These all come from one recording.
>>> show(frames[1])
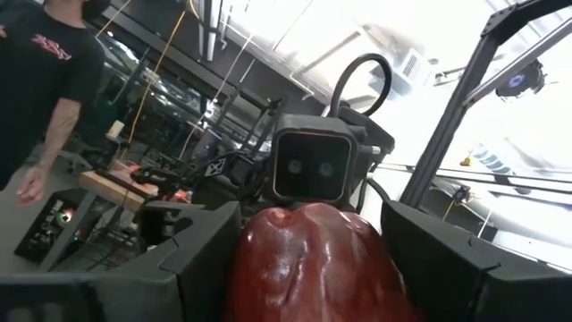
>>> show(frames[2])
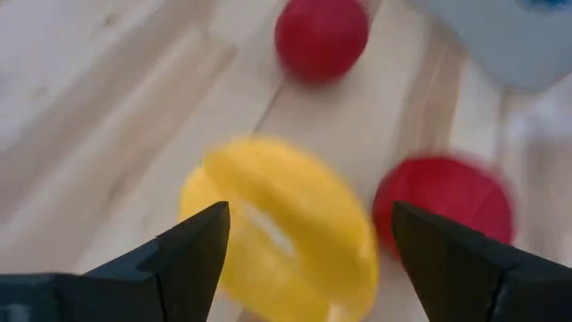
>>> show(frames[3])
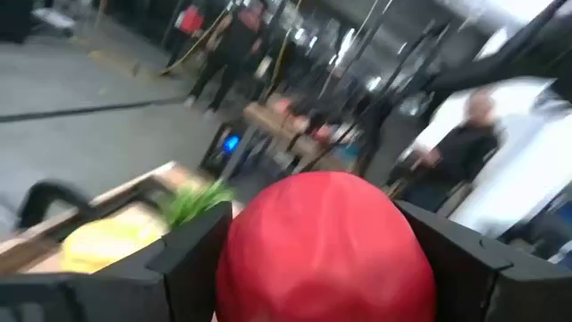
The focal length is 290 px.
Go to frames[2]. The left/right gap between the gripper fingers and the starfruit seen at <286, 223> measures 0.4 inches to the left.
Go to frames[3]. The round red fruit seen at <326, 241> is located 1.5 inches from the end effector's fingertips.
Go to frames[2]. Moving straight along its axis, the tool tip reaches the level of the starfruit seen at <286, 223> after 0.4 inches.
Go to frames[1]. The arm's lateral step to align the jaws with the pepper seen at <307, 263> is 0.2 inches to the left.
